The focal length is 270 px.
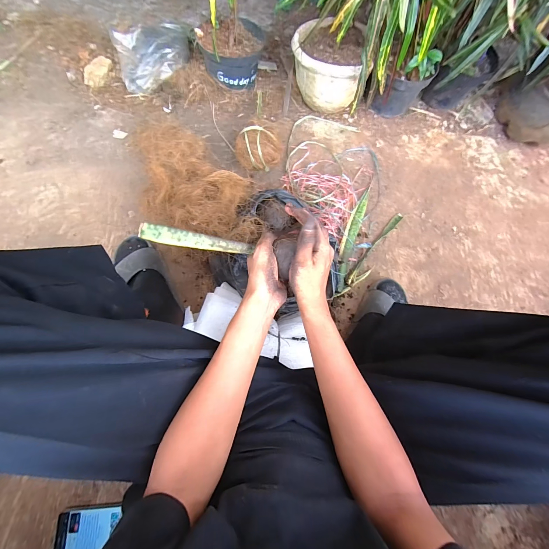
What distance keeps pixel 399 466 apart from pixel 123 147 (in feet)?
2.951

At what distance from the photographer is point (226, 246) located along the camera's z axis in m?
0.365

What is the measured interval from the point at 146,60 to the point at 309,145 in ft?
1.658

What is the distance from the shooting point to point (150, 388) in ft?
0.939

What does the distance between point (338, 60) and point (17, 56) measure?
3.204 feet

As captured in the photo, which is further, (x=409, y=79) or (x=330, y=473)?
(x=409, y=79)

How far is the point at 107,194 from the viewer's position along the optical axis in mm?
697

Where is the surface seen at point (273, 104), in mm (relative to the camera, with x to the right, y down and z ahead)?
(-4, -512, 815)

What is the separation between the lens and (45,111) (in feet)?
2.558

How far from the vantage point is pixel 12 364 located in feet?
0.641

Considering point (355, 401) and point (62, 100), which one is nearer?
point (355, 401)

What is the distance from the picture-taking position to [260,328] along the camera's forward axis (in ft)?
1.138

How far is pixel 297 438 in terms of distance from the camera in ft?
1.070

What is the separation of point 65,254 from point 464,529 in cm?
86.4

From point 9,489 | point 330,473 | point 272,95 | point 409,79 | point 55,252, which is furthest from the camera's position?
point 272,95

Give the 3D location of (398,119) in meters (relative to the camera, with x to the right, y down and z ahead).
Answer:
(0.383, -0.480, 0.837)

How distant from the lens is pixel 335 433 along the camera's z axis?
0.326 m

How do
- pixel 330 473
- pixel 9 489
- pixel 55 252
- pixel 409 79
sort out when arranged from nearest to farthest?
pixel 330 473 < pixel 55 252 < pixel 9 489 < pixel 409 79

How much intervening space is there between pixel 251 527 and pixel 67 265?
15.02 inches

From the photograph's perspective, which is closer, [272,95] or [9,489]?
[9,489]

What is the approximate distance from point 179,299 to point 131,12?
1001 mm

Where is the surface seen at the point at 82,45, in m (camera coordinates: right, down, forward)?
(-0.604, -0.718, 0.849)

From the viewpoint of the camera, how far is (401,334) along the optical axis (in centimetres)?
46.7
